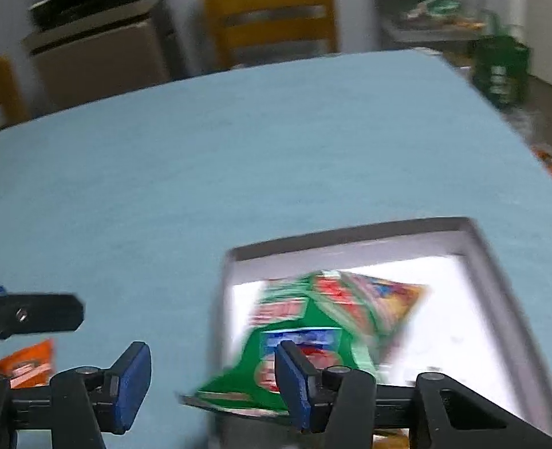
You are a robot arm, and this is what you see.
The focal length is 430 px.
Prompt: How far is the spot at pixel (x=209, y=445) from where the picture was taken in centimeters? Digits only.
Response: 22.4

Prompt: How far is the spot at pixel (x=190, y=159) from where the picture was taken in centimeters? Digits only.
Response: 46.9

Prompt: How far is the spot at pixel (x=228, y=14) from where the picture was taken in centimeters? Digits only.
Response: 119.9

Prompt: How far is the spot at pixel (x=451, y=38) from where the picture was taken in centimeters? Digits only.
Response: 120.1

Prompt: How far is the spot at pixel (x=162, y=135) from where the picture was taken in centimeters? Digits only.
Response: 52.3

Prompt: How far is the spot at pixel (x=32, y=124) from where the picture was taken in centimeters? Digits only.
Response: 65.4

